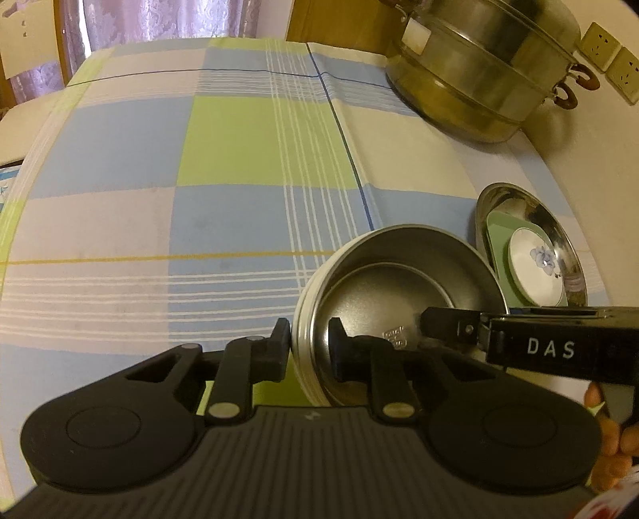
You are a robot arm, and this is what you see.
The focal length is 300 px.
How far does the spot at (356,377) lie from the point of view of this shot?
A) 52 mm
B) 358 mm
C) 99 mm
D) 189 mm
C) 99 mm
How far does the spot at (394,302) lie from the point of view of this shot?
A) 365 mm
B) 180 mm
B) 180 mm
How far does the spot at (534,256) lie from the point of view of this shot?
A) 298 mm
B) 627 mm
A) 298 mm
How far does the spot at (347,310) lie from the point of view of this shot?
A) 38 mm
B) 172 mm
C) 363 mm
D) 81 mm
B) 172 mm
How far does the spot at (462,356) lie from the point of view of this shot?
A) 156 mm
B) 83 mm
B) 83 mm
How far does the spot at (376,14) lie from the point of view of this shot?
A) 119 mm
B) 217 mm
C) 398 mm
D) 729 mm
C) 398 mm
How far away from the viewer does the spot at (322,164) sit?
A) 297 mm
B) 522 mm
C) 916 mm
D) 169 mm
A) 297 mm
